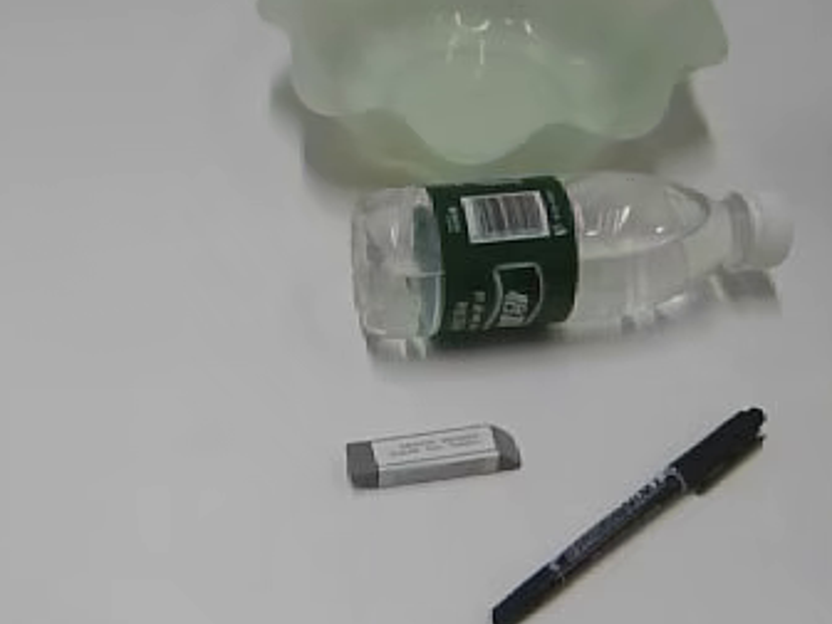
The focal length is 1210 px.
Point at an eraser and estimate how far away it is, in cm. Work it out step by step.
Location: (471, 449)
Edges: (347, 467), (516, 444)
Size in pixels = sqrt((516 - 347)**2 + (467 - 444)**2) = 171 px
True size ~ 6.5 cm
Depth = focal length * true size / size in pixels = 1210 * 6.5 / 171 = 46.0 cm
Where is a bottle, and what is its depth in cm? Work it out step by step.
Location: (456, 261)
Edges: (355, 269), (792, 234)
Size in pixels = sqrt((792 - 355)**2 + (269 - 234)**2) = 438 px
True size ~ 17.5 cm
Depth = focal length * true size / size in pixels = 1210 * 17.5 / 438 = 48.3 cm
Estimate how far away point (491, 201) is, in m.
0.463
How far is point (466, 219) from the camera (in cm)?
45.8
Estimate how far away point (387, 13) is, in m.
0.630
